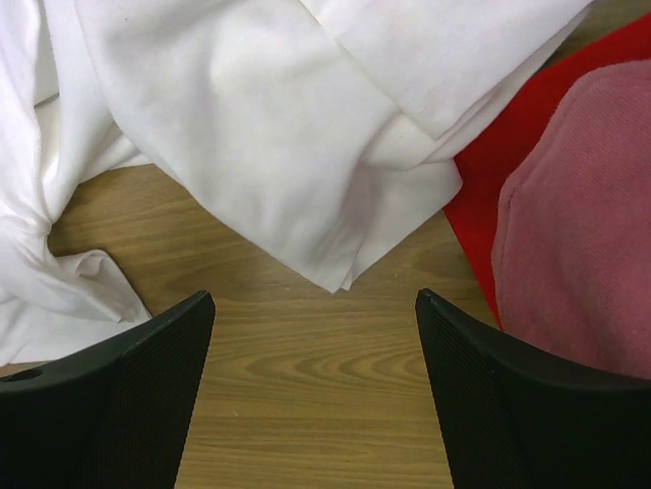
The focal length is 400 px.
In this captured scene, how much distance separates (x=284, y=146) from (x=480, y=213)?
98 millimetres

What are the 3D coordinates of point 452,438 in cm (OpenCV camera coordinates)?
(3.4, 5.2, 10.8)

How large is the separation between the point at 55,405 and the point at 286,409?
231mm

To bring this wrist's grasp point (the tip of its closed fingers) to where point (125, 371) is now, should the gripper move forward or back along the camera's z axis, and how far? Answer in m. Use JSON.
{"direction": "back", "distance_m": 0.063}

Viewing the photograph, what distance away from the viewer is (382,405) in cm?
25.9

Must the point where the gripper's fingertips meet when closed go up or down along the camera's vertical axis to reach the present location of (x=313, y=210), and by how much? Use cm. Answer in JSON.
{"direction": "up", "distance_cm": 3.6}

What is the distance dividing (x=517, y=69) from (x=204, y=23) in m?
0.126

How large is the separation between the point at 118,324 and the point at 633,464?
29.8 cm

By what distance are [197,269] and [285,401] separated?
0.110 metres

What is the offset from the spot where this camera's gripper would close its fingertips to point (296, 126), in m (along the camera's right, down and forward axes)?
(-0.007, -0.070, 0.020)

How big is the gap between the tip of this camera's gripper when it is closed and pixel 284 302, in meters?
0.098

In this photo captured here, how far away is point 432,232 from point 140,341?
0.152m

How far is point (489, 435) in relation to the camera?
0.082m

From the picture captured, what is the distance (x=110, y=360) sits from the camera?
8.5 centimetres

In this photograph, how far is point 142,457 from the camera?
93 mm

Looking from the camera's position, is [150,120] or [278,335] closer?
[150,120]

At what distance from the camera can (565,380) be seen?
6.7 cm

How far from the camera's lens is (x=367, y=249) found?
21.5 centimetres

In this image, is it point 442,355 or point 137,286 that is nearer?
point 442,355

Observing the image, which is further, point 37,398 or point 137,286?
point 137,286

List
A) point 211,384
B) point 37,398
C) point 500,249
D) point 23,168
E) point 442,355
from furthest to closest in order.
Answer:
point 211,384, point 23,168, point 500,249, point 442,355, point 37,398

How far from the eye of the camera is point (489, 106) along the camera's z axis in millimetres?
164

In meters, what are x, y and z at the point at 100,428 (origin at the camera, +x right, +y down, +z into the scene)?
(-0.045, 0.035, 0.077)

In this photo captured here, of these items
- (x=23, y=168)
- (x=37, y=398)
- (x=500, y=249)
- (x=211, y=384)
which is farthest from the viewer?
(x=211, y=384)

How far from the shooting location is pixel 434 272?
21.6 cm

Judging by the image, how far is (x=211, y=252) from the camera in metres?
0.241

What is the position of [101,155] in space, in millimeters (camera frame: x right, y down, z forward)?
(-122, -49, 212)
